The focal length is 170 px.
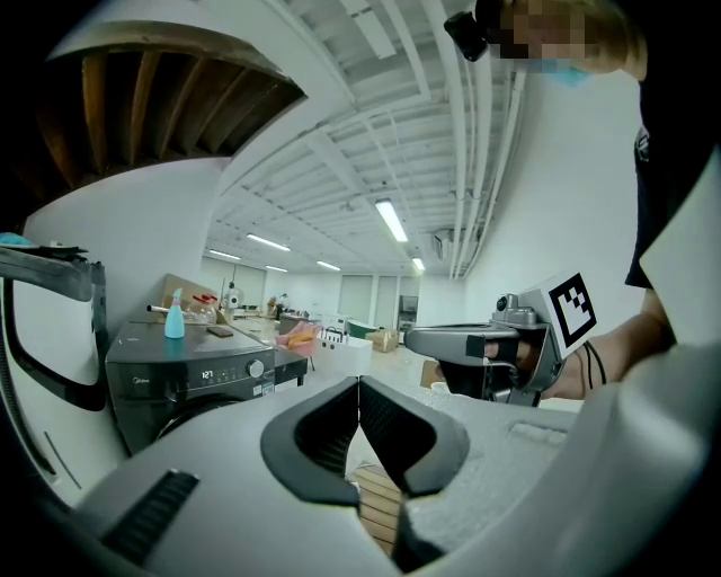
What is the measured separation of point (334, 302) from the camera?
551.2 centimetres

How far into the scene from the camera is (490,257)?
2152 millimetres

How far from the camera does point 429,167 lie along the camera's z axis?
160.0 centimetres

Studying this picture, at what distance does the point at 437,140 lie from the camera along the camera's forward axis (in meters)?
1.226

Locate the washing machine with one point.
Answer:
[180,389]

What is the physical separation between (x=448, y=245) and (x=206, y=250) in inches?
293.90

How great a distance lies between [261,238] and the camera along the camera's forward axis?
365.3 centimetres

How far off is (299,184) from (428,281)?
442.8 centimetres

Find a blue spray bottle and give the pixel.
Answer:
[175,318]

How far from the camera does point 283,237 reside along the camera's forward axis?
4.290 m

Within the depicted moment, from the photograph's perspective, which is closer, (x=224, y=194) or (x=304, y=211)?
(x=224, y=194)

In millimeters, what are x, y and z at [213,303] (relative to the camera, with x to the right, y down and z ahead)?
(-1114, 108, 1079)

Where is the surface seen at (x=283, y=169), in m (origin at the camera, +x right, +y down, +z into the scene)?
(-0.968, -1.565, 1.837)

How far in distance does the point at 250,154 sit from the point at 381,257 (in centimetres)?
438.6

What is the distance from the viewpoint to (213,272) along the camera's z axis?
520.4 centimetres

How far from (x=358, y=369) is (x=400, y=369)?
102.7cm

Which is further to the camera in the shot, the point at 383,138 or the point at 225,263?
the point at 225,263

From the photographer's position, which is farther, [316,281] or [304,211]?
[316,281]

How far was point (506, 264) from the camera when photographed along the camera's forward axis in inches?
59.82
